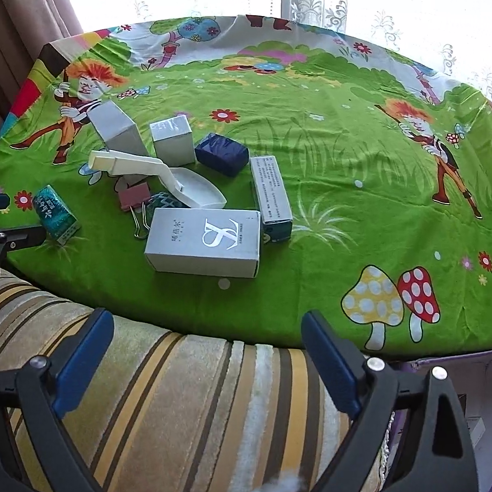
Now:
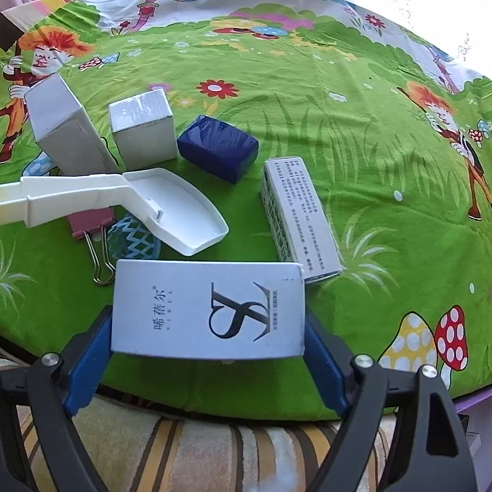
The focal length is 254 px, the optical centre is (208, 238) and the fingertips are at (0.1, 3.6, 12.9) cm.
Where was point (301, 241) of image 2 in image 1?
[266, 201]
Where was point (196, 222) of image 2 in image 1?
[205, 196]
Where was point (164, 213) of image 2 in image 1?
[185, 188]
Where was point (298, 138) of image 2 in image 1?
[280, 148]
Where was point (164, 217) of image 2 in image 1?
[185, 190]
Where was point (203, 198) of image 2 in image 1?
[211, 185]
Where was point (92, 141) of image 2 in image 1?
[140, 146]
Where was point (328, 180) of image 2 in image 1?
[300, 174]
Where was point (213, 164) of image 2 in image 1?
[218, 165]
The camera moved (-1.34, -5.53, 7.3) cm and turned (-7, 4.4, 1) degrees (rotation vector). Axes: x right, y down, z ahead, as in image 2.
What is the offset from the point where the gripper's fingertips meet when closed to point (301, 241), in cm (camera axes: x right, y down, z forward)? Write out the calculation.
In image 1: (266, 201)
Lens distortion: small
Without the rotation = (266, 201) rotated by (7, -4.4, -1) degrees = (246, 168)
Shift in y = 168 − 241 = -73 px
Pixels from centre = 168 − 238 = -70 px
Depth = (focal length × move down − pixels from centre × move ahead) ÷ shift = (254 × (-5.53) − (-70) × 7.3) ÷ (-73) = (-1404.62 − (-511)) ÷ (-73) = -893.62 ÷ (-73) = 12.2 cm
Right of the camera ≈ 4.7 cm
Down from the camera ≈ 0.1 cm
From the fingertips = (right, down, depth) − fingertips = (4.7, 0.1, 12.2) − (0.1, 3.6, 12.9) = (4.6, -3.5, -0.7) cm
Between the fingers? no
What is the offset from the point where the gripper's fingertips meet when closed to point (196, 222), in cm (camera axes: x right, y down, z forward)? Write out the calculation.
In image 1: (205, 196)
Lens distortion: small
Without the rotation = (205, 196) rotated by (7, -4.4, -1) degrees = (184, 163)
Shift in y = 163 − 222 = -59 px
Pixels from centre = 163 − 238 = -75 px
Depth = (focal length × move down − pixels from centre × move ahead) ÷ shift = (254 × (-5.53) − (-75) × 7.3) ÷ (-59) = (-1404.62 − (-547.5)) ÷ (-59) = -857.12 ÷ (-59) = 14.5 cm
Right of the camera = (x − centre x) × depth ÷ focal length = (196 − 208) × 14.5 ÷ 254 = -0.7 cm
Down from the camera = (y − centre y) × depth ÷ focal length = (222 − 238) × 14.5 ÷ 254 = -0.9 cm
From the fingertips = (right, down, depth) − fingertips = (-0.7, -0.9, 14.5) − (0.1, 3.6, 12.9) = (-0.8, -4.5, 1.6) cm
Between the fingers? no
